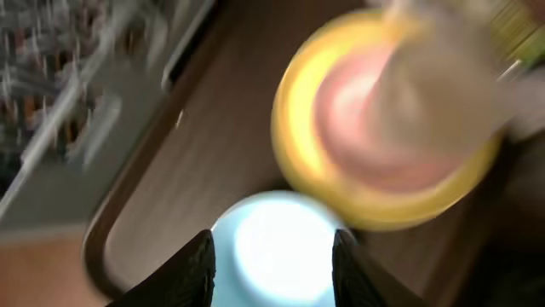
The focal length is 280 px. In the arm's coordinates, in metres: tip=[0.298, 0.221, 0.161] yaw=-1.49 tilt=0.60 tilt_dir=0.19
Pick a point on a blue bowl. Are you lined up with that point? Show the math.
Blue bowl: at (277, 246)
Going straight down, the gripper lands at: (283, 221)
Offset right in the picture ≈ -0.005 m
Offset up in the picture ≈ -0.023 m
Picture right, in the arm's axes = (cos(yaw), sin(yaw)) = (cos(-1.49), sin(-1.49)) = (0.081, -0.997)
Picture up, in the arm's axes = (-sin(yaw), cos(yaw)) = (0.997, 0.081)
Move = offset right * picture right + offset up * picture up = -0.005 * (0.081, -0.997) + (-0.023) * (0.997, 0.081) = (-0.023, 0.003) m
Target = tip + move = (0.298, 0.221) + (-0.023, 0.003) = (0.275, 0.224) m
Distance to move = sqrt((-0.023)^2 + 0.003^2) = 0.023 m
Lined up (within 0.02 m)? 0.023 >= 0.02, so no
